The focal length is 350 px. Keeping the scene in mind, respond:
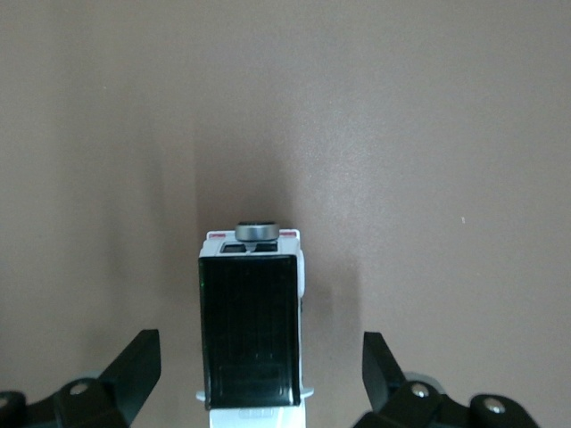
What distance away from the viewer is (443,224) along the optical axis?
7.96 inches

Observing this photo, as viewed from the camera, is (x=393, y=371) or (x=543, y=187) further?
(x=543, y=187)

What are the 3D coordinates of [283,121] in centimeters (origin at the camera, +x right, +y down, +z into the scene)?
(-0.2, -5.3, 19.4)

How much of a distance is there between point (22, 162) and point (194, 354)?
14.4cm

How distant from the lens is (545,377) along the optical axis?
0.212 meters

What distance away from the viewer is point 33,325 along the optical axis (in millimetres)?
196

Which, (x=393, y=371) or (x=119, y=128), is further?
(x=119, y=128)

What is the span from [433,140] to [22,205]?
0.771 ft

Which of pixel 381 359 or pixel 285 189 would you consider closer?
pixel 381 359

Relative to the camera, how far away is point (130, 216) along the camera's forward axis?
194 mm

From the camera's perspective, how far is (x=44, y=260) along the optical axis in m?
0.194

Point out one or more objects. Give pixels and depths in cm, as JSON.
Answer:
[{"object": "jeep", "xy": [250, 331], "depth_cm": 14.3}]

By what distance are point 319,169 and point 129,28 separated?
12.9 cm

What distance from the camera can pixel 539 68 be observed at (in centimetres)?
19.8

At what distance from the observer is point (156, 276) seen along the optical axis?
0.647 feet

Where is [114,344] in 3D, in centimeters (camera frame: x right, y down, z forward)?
(-10.1, 7.5, 19.9)

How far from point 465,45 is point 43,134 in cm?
24.2

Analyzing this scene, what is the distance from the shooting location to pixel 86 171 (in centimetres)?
19.1
